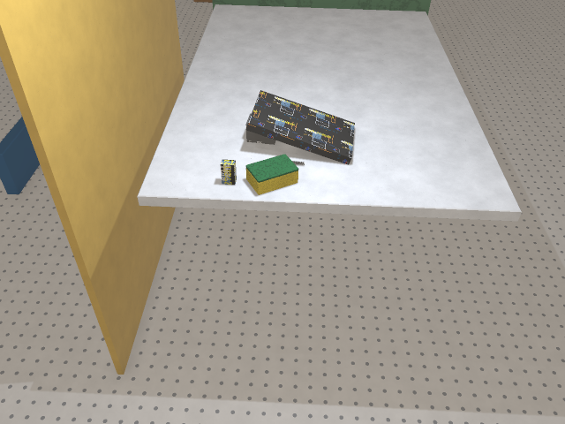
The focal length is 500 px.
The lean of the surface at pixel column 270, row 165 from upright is 90°.
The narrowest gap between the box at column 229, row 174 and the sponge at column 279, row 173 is 0.9 inches.
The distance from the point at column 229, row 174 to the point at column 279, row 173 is 4.3 inches.
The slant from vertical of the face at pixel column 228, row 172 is 0°.
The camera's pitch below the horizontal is 41°.
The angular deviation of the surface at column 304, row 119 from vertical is 74°.
